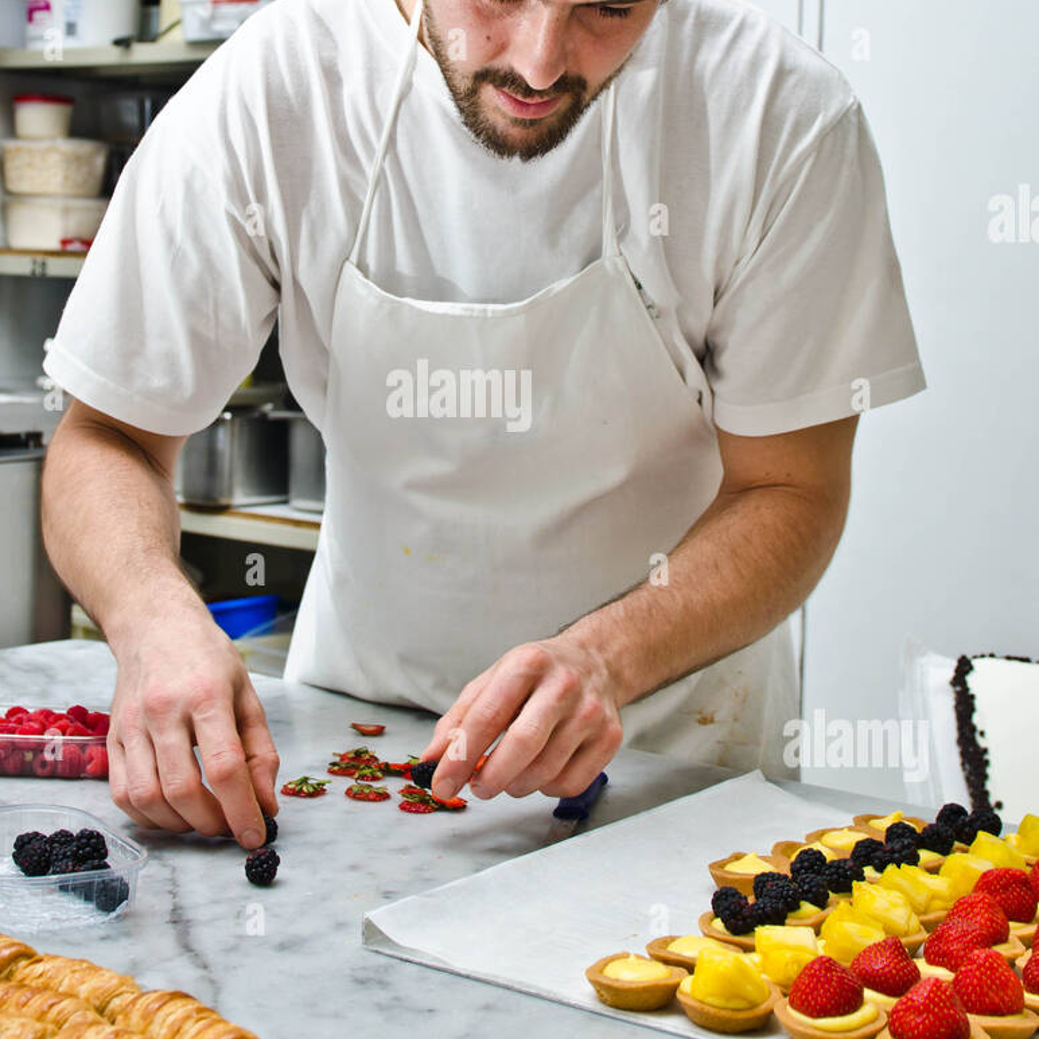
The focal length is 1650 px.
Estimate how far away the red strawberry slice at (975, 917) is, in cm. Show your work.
Edges: (951, 907), (1009, 934)
True size ≈ 4.0 cm
Size in the image = √((1009 − 951)² + (934 − 907)²) = 64 px
Depth = focal length × true size / size in the image = 1650 × 4.0 / 64 = 103.1 cm
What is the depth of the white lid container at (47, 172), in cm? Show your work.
Edges: (1, 166), (106, 169)
True size ≈ 20.8 cm
Size in the image = √((106 − 1)² + (169 − 166)²) = 105 px
Depth = focal length × true size / size in the image = 1650 × 20.8 / 105 = 326.9 cm
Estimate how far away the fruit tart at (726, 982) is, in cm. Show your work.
Edges: (680, 984), (772, 1017)
True size ≈ 5.3 cm
Size in the image = √((772 − 680)² + (1017 − 984)²) = 98 px
Depth = focal length × true size / size in the image = 1650 × 5.3 / 98 = 89.2 cm
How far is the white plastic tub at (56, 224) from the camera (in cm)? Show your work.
Edges: (5, 220), (101, 221)
True size ≈ 19.1 cm
Size in the image = √((101 − 5)² + (221 − 220)²) = 96 px
Depth = focal length × true size / size in the image = 1650 × 19.1 / 96 = 328.3 cm
